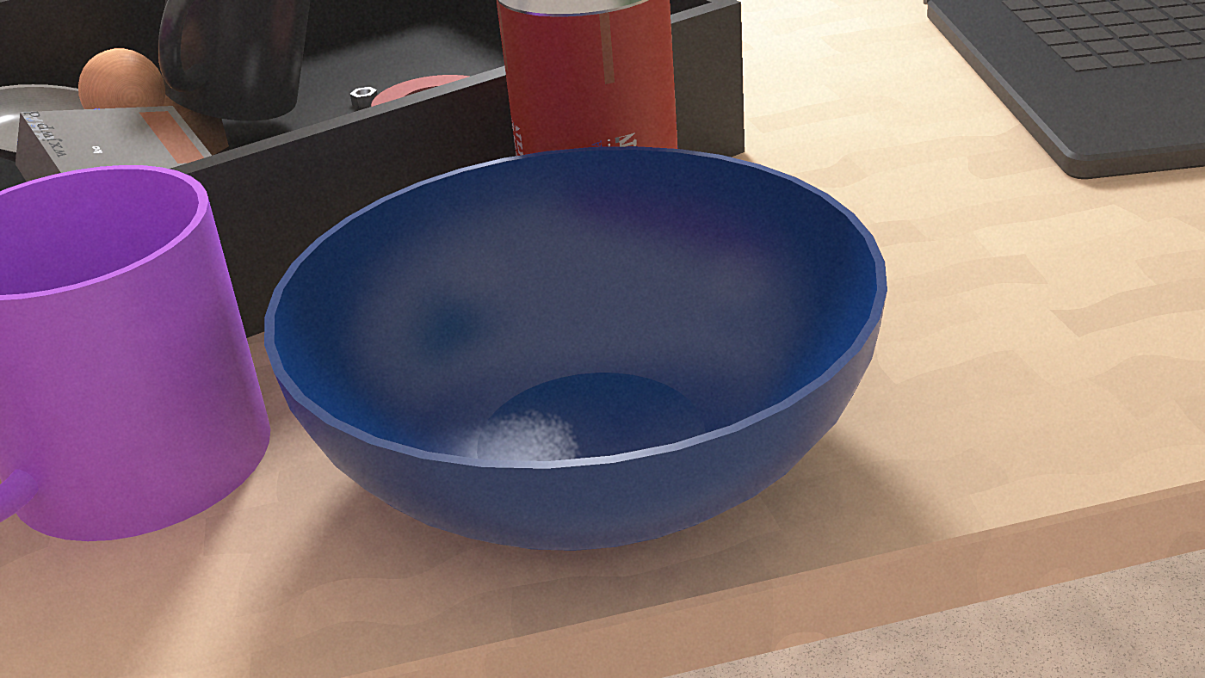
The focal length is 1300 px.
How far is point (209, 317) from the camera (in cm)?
41.6
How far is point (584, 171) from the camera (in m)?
0.49
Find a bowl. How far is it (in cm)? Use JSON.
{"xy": [578, 341], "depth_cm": 48.8}
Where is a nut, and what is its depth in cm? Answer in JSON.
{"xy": [363, 97], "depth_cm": 71.1}
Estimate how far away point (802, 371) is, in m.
0.43
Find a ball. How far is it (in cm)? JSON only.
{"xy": [120, 81], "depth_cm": 61.3}
